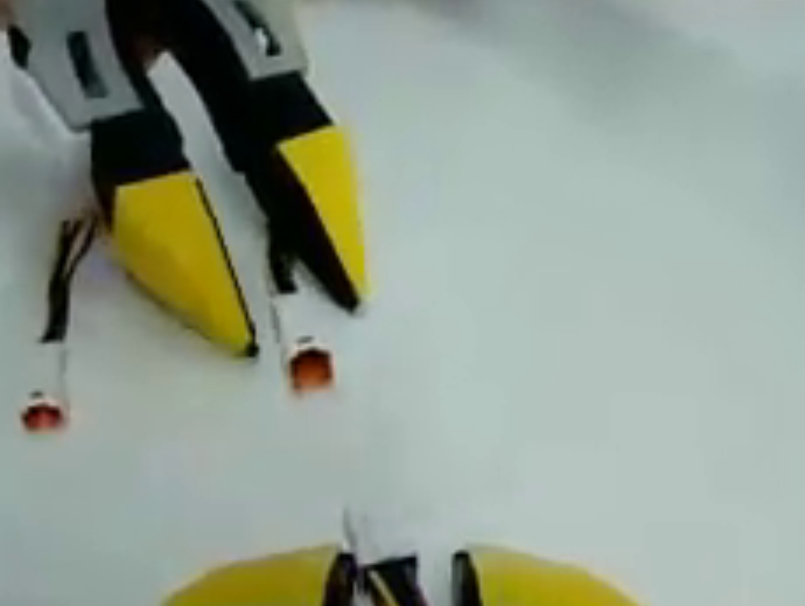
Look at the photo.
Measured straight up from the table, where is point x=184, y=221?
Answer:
Its height is 2.9 cm.
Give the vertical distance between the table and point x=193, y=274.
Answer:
It's 1.9 cm up.
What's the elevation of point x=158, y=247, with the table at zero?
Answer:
Its height is 2.5 cm.
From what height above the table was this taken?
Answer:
It's 11.8 cm up.
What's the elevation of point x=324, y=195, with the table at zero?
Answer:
Its height is 2.6 cm.
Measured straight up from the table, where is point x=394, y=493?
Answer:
It's 0.0 cm up.
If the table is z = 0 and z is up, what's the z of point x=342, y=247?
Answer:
It's 1.5 cm up.
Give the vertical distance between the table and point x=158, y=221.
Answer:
Its height is 3.0 cm.
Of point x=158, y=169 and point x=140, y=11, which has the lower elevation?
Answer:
It's point x=158, y=169.
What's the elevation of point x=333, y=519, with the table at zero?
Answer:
Its height is 0.0 cm.
